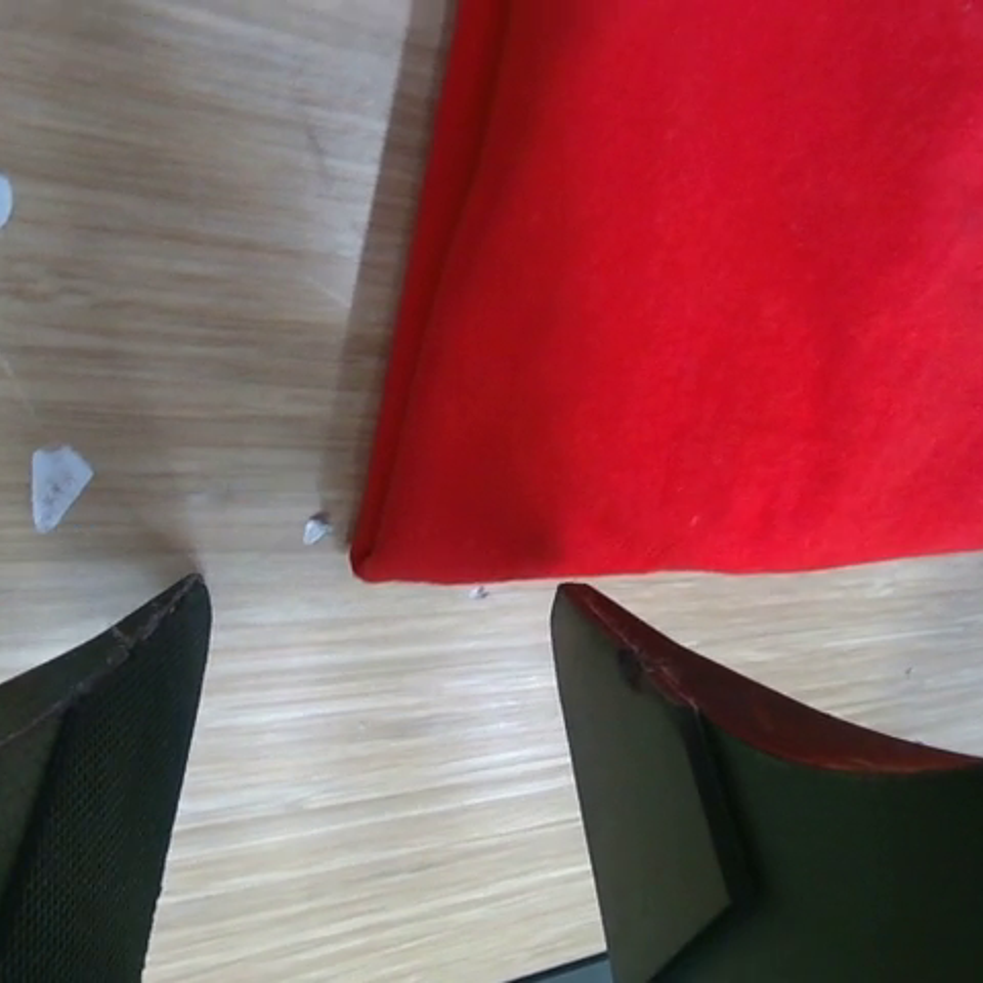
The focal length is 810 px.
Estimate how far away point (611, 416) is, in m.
0.15
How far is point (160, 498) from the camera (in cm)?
13.7
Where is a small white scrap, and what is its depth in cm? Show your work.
Location: (62, 472)
Endpoints: (33, 505), (74, 451)
Size in the image = sqrt((74 - 33)**2 + (505 - 451)**2) = 68 px
Physical size ~ 1.1 cm
Depth = focal length * physical size / size in the image = 810 * 1.1 / 68 = 13.1 cm
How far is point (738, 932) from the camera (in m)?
0.07
